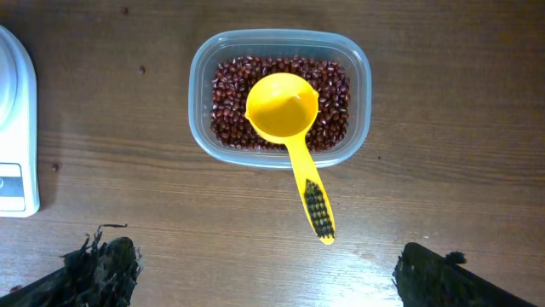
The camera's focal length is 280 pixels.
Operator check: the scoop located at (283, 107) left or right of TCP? right
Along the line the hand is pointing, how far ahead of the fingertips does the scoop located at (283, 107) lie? 0.180m
